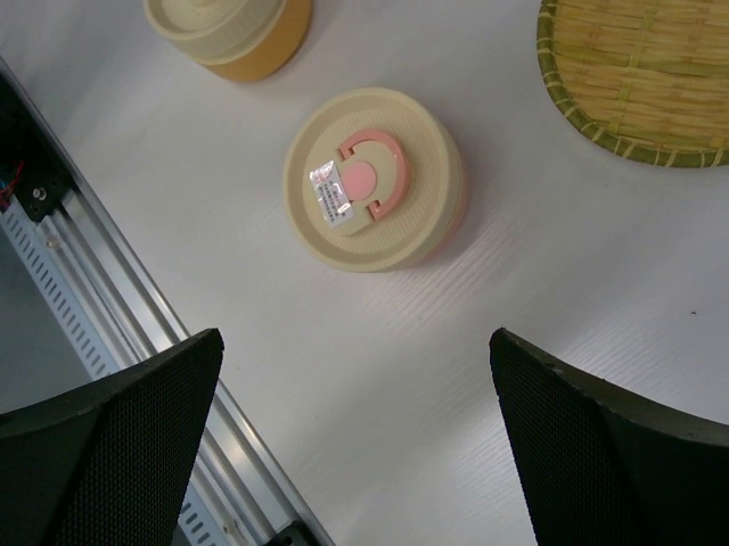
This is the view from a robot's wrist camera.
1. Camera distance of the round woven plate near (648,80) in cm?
approx. 26.8 cm
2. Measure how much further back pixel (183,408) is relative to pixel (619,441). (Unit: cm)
approx. 4.3 cm
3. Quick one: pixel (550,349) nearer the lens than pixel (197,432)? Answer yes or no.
no
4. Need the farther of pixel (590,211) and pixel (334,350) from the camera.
pixel (334,350)
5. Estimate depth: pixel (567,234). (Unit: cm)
approx. 29.5 cm
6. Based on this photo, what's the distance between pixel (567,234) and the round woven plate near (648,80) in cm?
approx. 10.3 cm
